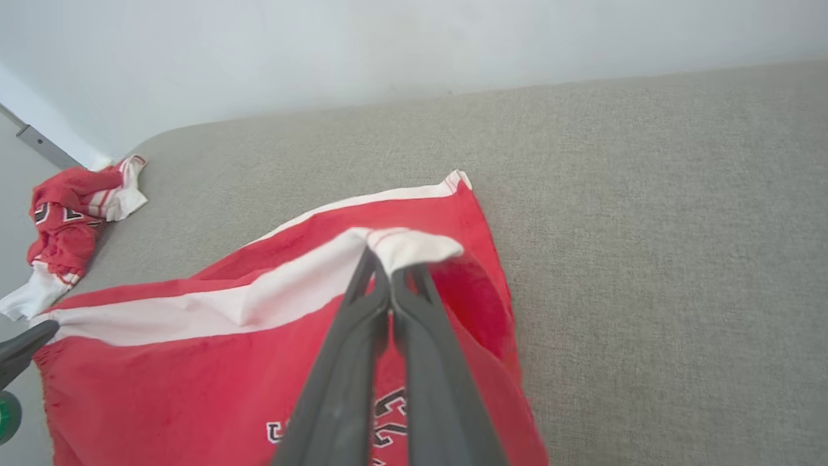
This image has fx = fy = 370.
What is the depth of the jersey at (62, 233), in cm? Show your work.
True size ≈ 9.7 cm
Opposite edges: (29, 206), (92, 258)
Size in pixels = √((92 − 29)² + (258 − 206)²) = 82 px
Depth = focal length × true size / size in pixels = 370 × 9.7 / 82 = 43.8 cm
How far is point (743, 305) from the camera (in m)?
0.196
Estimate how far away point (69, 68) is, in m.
0.809
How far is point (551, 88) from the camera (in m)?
0.378
